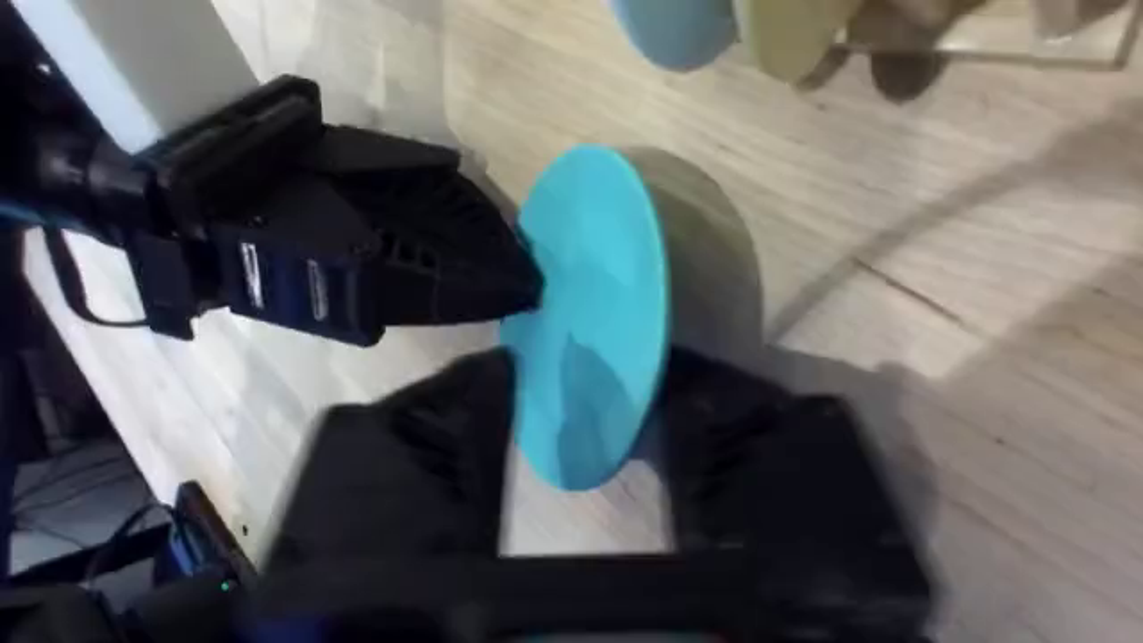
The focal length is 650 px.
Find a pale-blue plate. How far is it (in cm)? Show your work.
Location: (590, 342)
Edges: (559, 485), (616, 153)
Apparent size = √((616 - 559)² + (485 - 153)²) = 337 px
Actual size ≈ 11.0 cm
Distance from the camera = focal length · actual size / apparent size = 650 · 11.0 / 337 = 21.2 cm
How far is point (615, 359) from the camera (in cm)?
19.8
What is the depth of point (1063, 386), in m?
0.160
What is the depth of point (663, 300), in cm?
17.6
